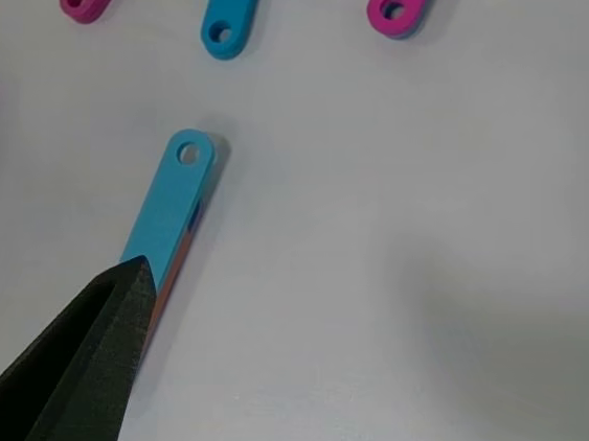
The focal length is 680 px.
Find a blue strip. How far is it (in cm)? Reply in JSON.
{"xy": [174, 196], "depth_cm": 26.4}
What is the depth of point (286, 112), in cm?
27.3
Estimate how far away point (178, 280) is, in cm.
27.2
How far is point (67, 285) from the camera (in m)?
0.282
